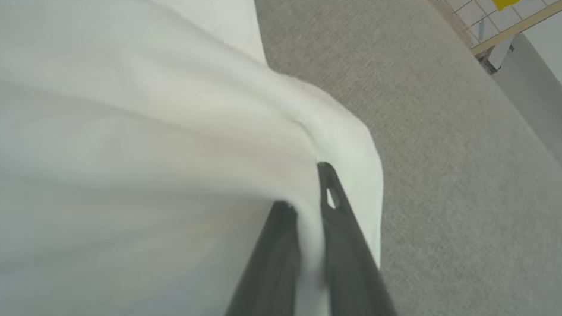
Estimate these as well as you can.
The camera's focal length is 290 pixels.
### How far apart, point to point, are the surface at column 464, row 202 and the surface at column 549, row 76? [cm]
87.6cm

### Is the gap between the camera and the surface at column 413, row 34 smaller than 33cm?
Yes.

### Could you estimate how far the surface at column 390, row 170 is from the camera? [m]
Roughly 0.174m.

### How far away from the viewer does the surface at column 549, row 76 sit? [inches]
It's about 29.4in away.

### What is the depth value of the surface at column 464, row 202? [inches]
7.5in.

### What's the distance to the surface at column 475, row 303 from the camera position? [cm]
18.0cm from the camera.

